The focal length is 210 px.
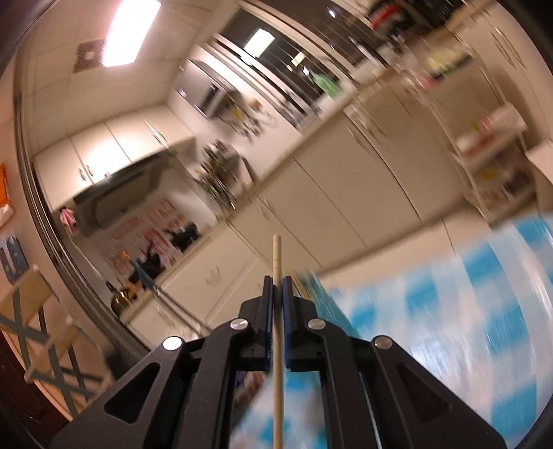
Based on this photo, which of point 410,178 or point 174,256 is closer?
point 410,178

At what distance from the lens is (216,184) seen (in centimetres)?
198.2

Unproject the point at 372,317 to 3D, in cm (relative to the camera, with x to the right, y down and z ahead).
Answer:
(16.7, 15.3, 32.9)

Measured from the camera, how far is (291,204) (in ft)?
4.275

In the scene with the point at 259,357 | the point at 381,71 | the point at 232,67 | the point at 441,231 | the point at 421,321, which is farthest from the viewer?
the point at 232,67

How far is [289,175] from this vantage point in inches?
46.86

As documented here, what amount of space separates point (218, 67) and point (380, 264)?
1.998 meters

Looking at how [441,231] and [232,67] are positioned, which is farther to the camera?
[232,67]

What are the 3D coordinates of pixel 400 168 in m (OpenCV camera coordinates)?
(0.598, -0.306, 0.881)

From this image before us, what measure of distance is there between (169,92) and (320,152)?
1.899 meters

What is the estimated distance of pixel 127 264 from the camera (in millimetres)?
1445

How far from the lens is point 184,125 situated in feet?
6.240

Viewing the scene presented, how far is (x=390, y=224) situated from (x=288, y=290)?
116.8 centimetres

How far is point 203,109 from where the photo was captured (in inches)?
62.46

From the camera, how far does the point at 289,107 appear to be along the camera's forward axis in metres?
1.499

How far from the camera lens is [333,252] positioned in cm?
138.6

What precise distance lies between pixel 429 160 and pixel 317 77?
102.9 centimetres
